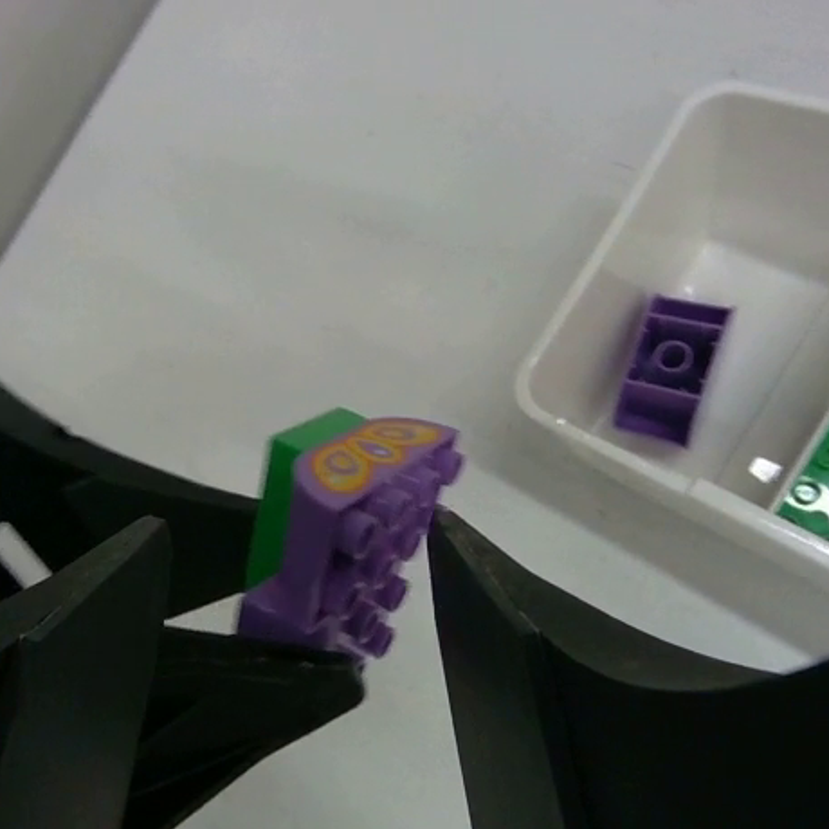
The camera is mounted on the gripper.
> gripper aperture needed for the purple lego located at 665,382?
approximately 2.9 cm
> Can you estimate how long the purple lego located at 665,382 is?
approximately 6.0 cm
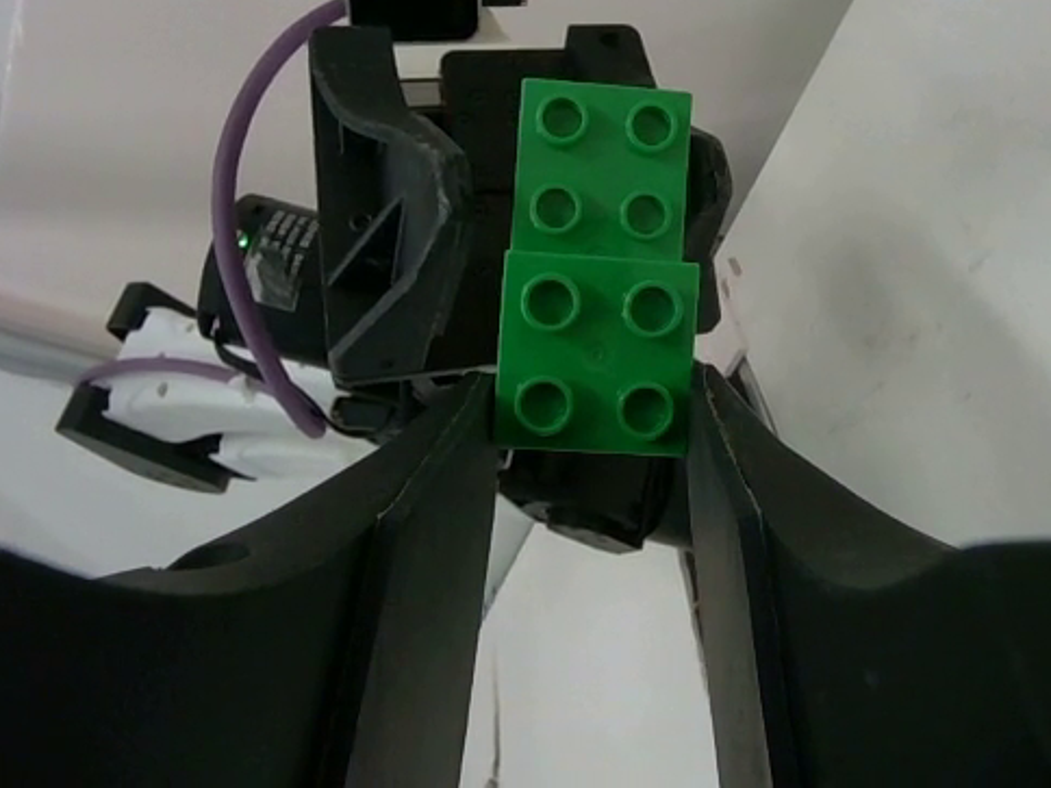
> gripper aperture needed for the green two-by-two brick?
approximately 3.1 cm
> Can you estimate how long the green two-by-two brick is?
approximately 6.3 cm
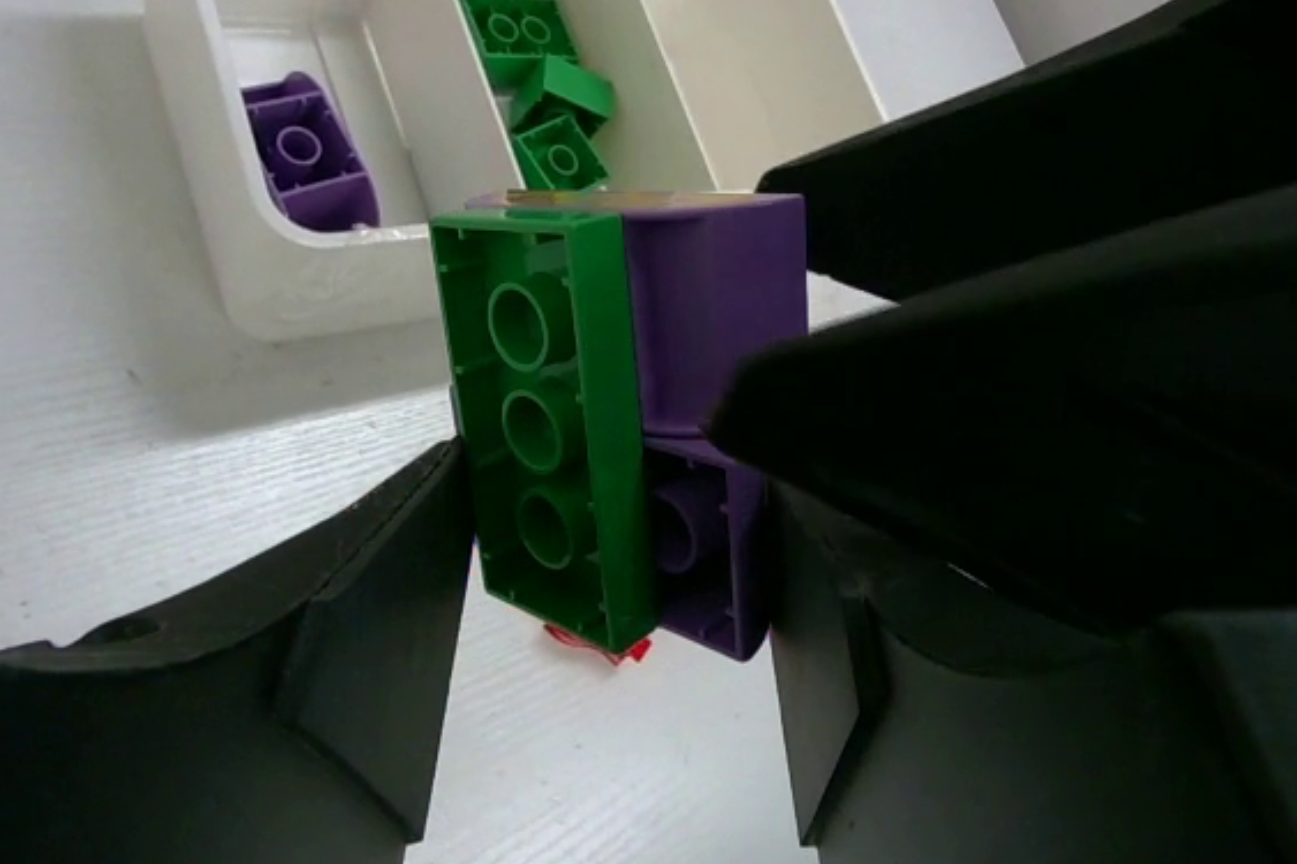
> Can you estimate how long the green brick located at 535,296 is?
approximately 6.3 cm
